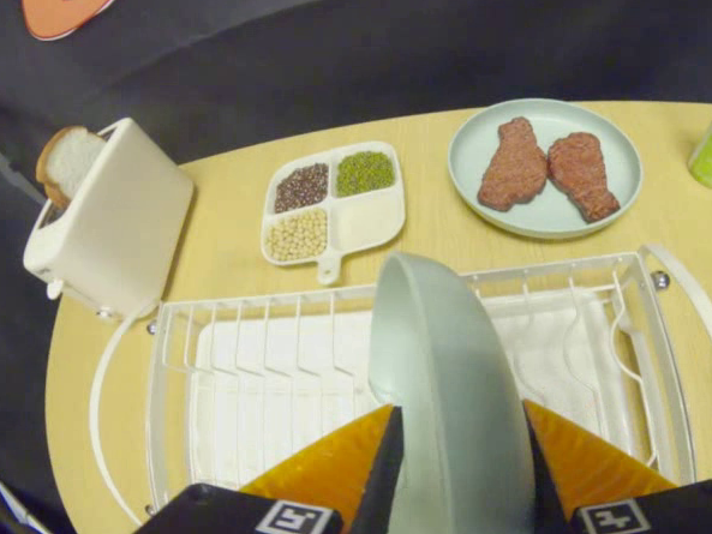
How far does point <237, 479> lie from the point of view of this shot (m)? 0.299 m
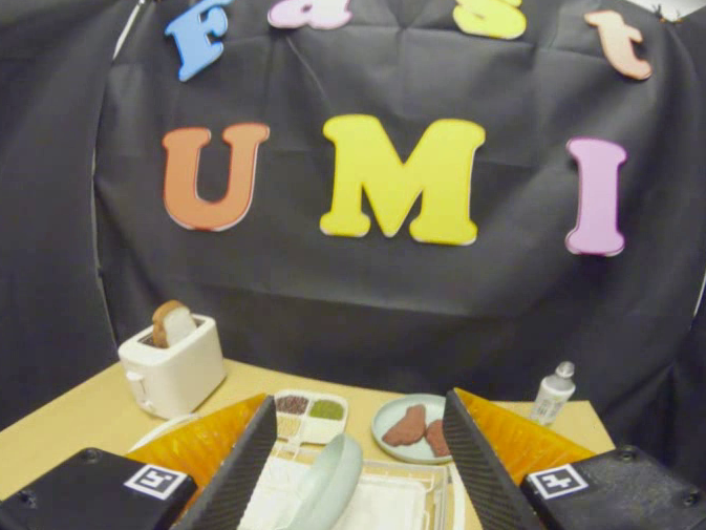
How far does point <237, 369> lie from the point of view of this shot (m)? 0.756 m
